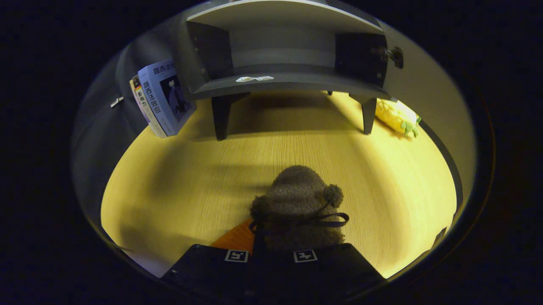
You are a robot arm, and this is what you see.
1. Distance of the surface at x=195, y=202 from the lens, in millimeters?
175 mm
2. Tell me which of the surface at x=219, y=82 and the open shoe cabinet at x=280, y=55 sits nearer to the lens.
the surface at x=219, y=82
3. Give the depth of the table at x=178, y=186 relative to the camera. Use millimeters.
193 mm
